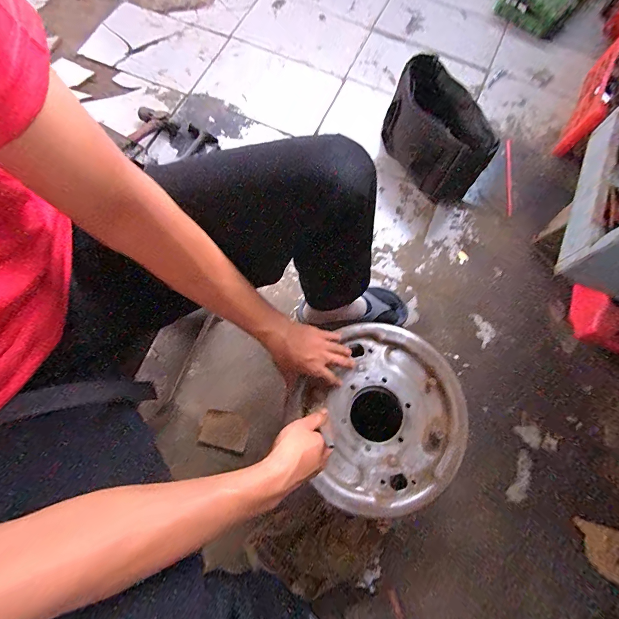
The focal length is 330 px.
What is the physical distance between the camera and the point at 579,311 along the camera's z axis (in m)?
0.782

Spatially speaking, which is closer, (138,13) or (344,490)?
(344,490)

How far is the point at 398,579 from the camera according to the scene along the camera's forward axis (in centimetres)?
64.7

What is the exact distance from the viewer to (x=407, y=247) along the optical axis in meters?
0.871

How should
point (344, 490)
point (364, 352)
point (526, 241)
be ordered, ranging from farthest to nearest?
1. point (526, 241)
2. point (364, 352)
3. point (344, 490)

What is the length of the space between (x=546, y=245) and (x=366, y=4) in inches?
40.53

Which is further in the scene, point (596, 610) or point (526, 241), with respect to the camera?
point (526, 241)

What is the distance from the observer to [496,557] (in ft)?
2.203

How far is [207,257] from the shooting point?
33.6 centimetres

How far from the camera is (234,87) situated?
100.3 cm

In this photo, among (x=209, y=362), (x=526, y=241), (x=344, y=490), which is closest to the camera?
(x=344, y=490)

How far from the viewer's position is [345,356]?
1.775 feet

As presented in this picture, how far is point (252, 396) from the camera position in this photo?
0.765 m

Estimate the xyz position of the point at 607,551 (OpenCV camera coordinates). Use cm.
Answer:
(59.4, 48.3, 65.6)

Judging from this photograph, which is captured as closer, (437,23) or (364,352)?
(364,352)

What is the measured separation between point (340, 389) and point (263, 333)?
20.7 centimetres

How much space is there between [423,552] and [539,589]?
224 millimetres

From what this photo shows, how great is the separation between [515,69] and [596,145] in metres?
0.596

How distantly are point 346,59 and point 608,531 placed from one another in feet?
4.595

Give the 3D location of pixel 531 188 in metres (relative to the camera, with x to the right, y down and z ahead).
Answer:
(0.616, -0.335, 0.911)

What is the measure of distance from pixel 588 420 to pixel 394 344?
0.516 metres

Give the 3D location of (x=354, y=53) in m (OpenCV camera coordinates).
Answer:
(0.147, -0.837, 1.073)

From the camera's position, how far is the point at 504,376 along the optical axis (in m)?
0.773
